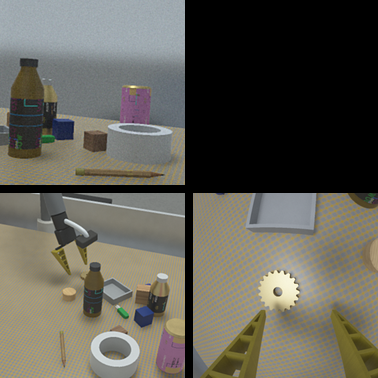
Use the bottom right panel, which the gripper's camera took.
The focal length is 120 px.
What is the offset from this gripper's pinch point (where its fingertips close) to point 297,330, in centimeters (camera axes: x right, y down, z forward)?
(0.3, 3.2, 3.8)

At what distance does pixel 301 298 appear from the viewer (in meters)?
0.156

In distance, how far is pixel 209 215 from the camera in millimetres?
170

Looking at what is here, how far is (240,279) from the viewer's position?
0.170 m

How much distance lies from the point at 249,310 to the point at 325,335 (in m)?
0.112

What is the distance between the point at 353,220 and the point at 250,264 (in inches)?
5.96

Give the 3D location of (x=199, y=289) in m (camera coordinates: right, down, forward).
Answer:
(-0.159, 0.007, 0.192)

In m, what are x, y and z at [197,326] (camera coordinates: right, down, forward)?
(-0.188, 0.088, 0.209)

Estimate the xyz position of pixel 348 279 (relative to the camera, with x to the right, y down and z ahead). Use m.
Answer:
(0.079, -0.007, 0.140)

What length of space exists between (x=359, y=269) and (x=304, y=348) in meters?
0.133

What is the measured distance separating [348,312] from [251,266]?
144 mm

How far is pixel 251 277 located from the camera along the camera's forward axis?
166mm

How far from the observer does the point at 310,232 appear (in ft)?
0.437

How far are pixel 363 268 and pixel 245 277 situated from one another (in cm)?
15.9

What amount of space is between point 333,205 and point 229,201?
0.163 m

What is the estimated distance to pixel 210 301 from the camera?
0.189 m

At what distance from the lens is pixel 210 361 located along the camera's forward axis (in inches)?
8.61

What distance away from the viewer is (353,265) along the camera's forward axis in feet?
0.448

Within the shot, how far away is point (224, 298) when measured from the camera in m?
0.181
